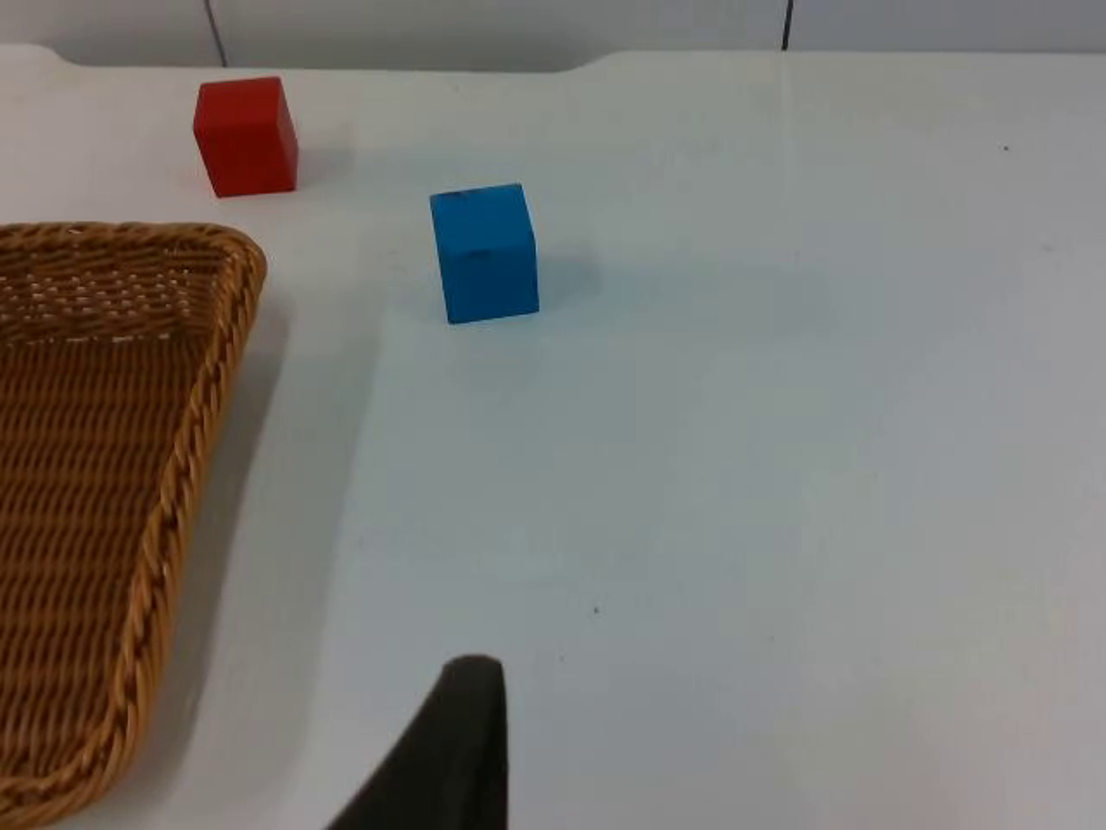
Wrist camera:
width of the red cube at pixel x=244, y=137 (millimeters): 57
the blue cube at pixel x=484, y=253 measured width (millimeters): 50
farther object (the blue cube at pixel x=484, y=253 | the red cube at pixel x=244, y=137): red cube
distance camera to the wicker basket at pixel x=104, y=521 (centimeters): 47.2
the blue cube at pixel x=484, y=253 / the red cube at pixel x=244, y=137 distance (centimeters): 18.9
